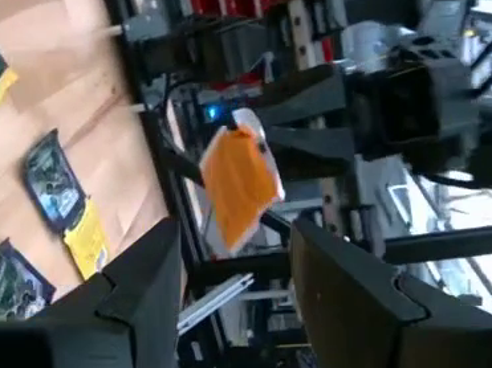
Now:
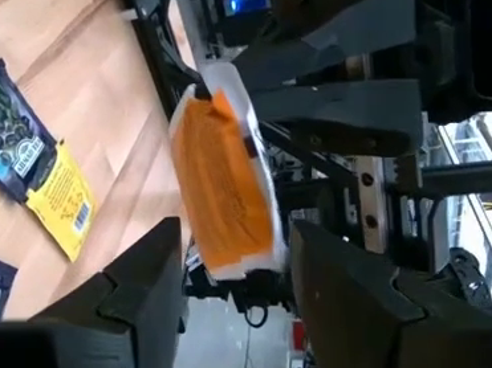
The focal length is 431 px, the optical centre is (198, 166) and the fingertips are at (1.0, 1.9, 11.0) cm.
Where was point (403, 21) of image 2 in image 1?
[338, 96]
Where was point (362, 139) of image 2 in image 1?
[321, 165]
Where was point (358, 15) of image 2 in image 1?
[313, 92]
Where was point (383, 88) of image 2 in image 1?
[331, 132]
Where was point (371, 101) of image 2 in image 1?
[325, 140]
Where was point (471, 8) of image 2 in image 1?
[378, 92]
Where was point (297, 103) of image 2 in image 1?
[284, 137]
